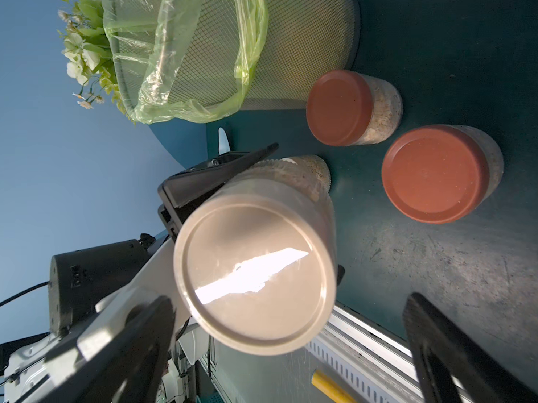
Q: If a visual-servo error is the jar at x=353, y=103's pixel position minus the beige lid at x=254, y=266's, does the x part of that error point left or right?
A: right
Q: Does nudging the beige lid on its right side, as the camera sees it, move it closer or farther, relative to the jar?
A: farther
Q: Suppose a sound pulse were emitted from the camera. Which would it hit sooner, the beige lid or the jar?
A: the beige lid
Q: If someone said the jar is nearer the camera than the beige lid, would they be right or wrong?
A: wrong
